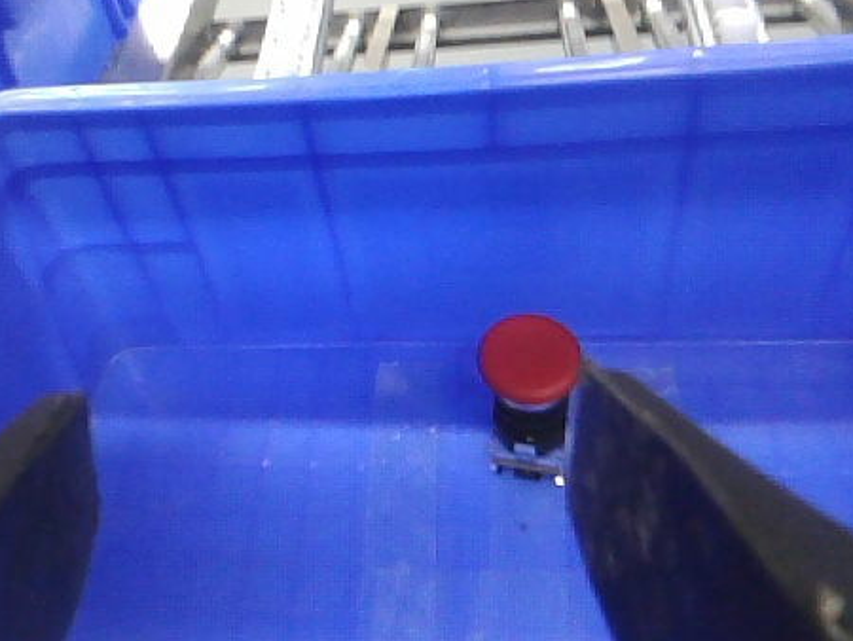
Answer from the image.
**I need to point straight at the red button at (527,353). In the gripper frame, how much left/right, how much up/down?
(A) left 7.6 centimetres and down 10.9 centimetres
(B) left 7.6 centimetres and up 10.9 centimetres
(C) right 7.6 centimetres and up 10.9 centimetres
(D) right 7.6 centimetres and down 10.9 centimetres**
(D) right 7.6 centimetres and down 10.9 centimetres

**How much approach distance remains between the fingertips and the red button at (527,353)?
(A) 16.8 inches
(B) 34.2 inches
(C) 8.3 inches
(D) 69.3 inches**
(C) 8.3 inches

